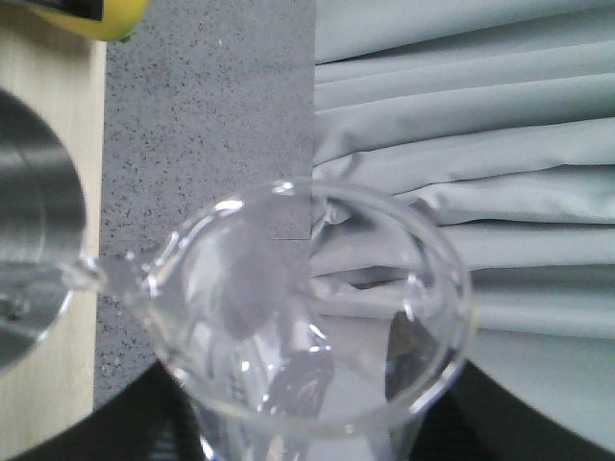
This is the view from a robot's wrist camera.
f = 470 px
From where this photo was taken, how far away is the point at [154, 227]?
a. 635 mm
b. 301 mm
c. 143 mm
b
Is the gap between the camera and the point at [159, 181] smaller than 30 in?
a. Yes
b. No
a
